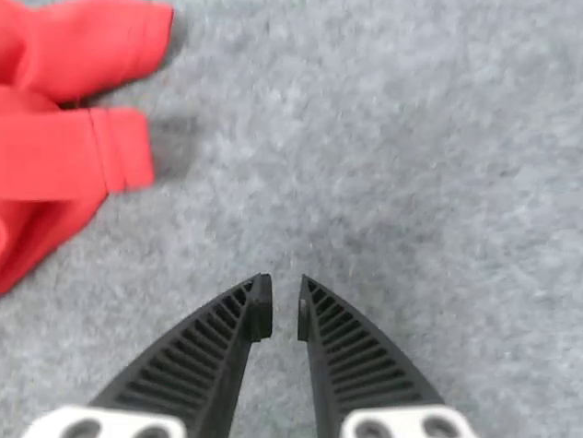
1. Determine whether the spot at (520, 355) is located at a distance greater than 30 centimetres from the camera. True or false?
false
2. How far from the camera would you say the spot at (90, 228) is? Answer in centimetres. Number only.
19.1
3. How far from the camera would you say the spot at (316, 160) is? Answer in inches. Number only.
8.0
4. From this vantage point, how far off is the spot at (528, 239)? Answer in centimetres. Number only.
19.3
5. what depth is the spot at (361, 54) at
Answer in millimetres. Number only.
220
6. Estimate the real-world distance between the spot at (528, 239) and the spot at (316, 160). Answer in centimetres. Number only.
10.6
